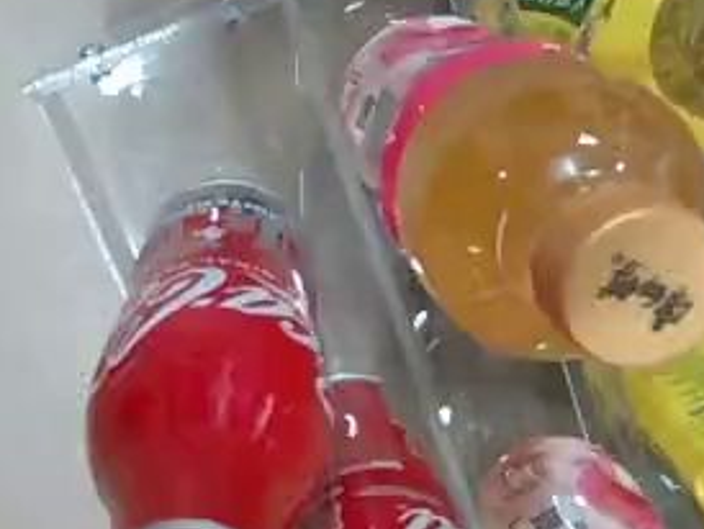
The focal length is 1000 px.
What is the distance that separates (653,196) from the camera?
173 millimetres

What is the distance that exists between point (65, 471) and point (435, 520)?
0.301m

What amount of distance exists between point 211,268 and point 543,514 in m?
0.210

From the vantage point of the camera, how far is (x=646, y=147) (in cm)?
20.7

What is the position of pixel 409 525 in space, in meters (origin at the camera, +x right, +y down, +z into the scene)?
(0.014, 0.063, 0.242)

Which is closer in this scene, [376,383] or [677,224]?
[677,224]

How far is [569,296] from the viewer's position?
6.78 inches

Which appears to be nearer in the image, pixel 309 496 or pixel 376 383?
pixel 309 496

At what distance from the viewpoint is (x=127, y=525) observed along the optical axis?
163 millimetres

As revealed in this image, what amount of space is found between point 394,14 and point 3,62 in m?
0.174

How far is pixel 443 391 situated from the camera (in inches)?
19.68

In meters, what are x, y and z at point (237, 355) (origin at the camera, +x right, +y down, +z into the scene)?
(-0.022, 0.018, 0.190)

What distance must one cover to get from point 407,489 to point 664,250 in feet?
0.376

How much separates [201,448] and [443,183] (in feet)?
0.248

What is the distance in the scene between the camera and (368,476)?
0.266m

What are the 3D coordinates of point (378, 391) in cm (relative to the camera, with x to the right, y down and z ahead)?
(0.8, 4.1, 31.9)

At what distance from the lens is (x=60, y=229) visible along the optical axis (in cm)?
45.9

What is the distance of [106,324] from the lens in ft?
1.559

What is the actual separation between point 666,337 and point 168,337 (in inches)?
3.59

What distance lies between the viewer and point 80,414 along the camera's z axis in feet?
1.602
